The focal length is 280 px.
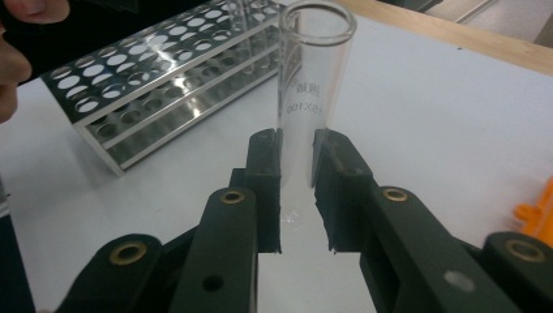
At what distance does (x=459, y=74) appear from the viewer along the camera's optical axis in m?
0.321

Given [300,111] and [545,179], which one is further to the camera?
[545,179]

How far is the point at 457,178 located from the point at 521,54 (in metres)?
0.260

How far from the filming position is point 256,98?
331mm

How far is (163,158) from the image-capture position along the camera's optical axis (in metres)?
0.285

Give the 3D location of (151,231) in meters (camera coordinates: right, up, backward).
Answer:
(-0.103, -0.062, -0.234)

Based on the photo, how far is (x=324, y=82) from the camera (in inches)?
2.67

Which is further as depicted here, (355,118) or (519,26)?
(519,26)

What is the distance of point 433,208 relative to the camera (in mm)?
222

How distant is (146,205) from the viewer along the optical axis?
9.89 inches

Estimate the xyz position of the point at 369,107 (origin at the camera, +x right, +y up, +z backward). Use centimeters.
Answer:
(10.0, 5.2, -30.3)

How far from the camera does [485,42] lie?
0.391 metres

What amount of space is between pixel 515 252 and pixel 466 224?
181 mm

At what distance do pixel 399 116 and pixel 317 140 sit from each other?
240 mm

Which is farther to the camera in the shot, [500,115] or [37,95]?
[37,95]

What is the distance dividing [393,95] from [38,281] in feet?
1.194

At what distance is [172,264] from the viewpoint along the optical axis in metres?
0.065
